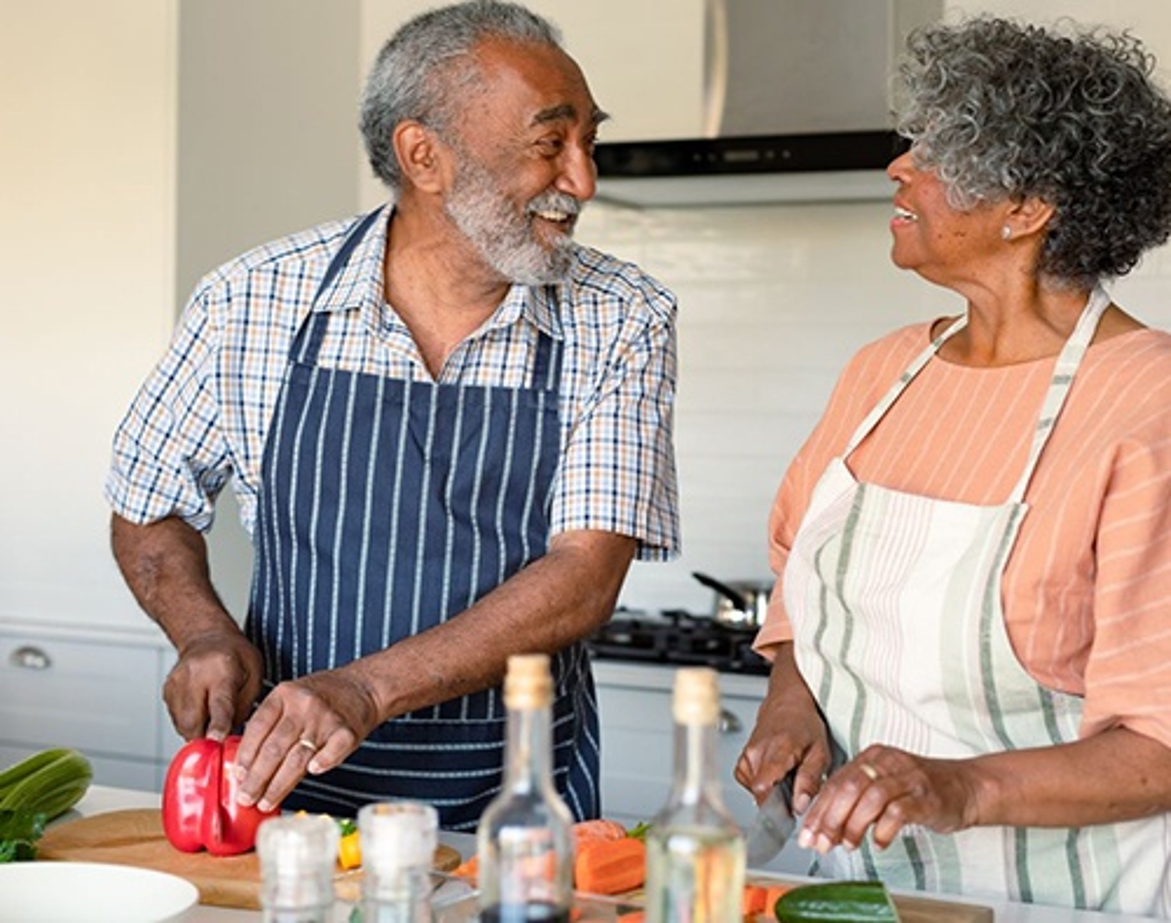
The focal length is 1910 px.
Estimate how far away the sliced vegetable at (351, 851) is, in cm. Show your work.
Edges: (349, 833), (349, 870)
Physical size ≈ 3.4 cm
Size in the image = 870 − 833 = 37 px
Distance = focal length × physical size ÷ size in the image = 1910 × 3.4 ÷ 37 = 175.5 cm
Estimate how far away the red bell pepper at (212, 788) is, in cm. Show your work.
Edges: (227, 736), (226, 856)
Physical size ≈ 11.2 cm
Size in the image = √((227 − 226)² + (856 − 736)²) = 120 px
Distance = focal length × physical size ÷ size in the image = 1910 × 11.2 ÷ 120 = 178.3 cm
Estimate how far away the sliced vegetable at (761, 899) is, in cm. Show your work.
Edges: (743, 892), (784, 892)
Physical size ≈ 3.4 cm
Size in the image = 784 − 743 = 41 px
Distance = focal length × physical size ÷ size in the image = 1910 × 3.4 ÷ 41 = 158.4 cm
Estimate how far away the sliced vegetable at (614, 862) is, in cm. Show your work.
Edges: (574, 866), (645, 866)
Physical size ≈ 6.2 cm
Size in the image = 645 − 574 = 71 px
Distance = focal length × physical size ÷ size in the image = 1910 × 6.2 ÷ 71 = 166.8 cm
